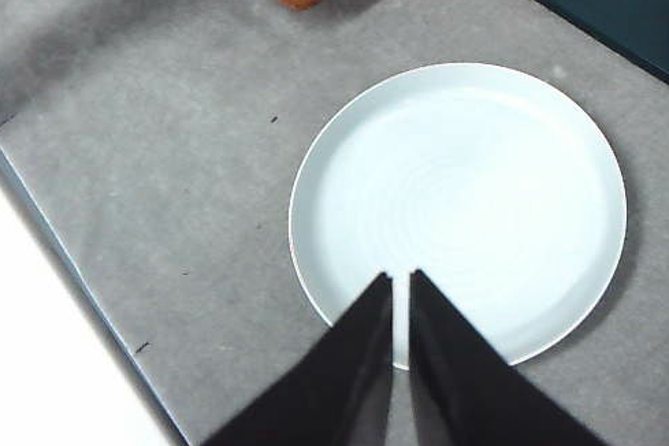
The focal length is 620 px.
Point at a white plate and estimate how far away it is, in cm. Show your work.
Location: (467, 173)
Opposite edges: (291, 218), (626, 209)
Size in the image = √((626 - 291)² + (218 - 209)²) = 335 px
Actual size ≈ 18.5 cm
Depth = focal length × actual size / size in the image = 620 × 18.5 / 335 = 34.2 cm
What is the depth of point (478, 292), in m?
0.329
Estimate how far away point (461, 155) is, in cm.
37.0
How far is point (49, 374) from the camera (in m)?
0.355
